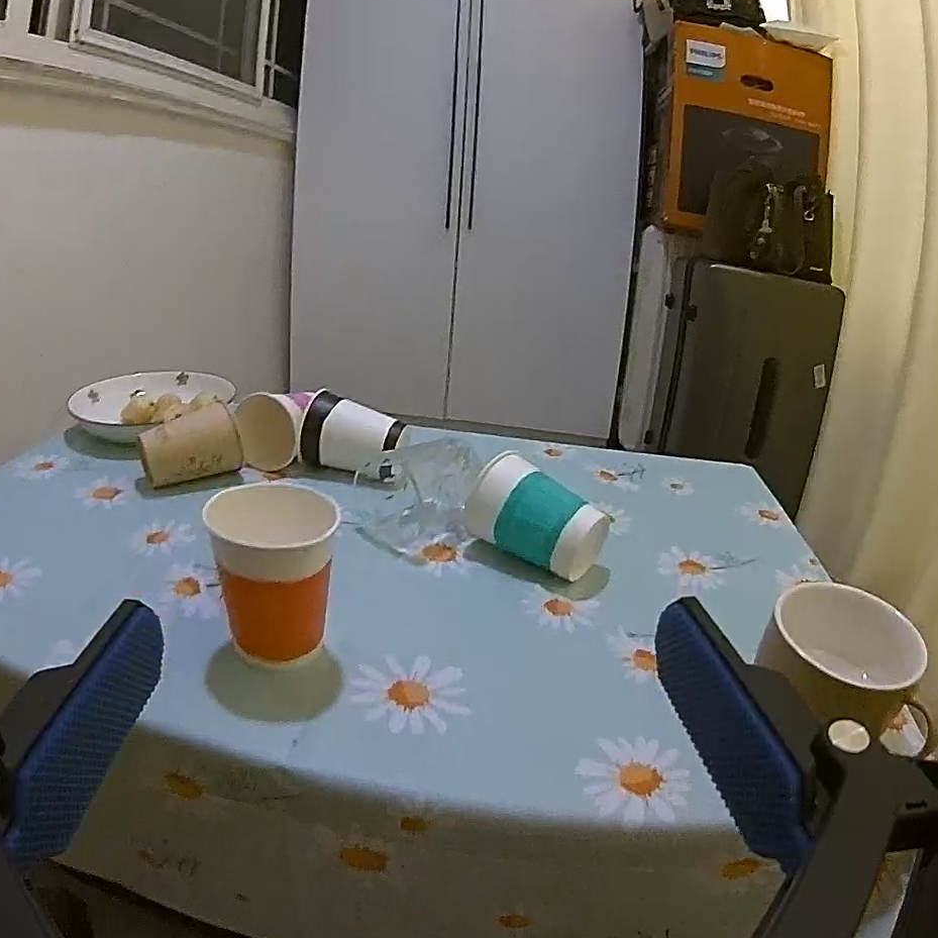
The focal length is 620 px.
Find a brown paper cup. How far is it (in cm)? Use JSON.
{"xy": [201, 443], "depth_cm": 53.4}
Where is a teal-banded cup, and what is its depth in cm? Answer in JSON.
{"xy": [521, 512], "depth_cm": 43.1}
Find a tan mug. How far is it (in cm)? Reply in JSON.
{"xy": [857, 661], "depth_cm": 27.5}
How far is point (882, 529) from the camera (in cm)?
94.4
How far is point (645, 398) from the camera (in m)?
1.581
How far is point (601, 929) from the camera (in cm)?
25.8
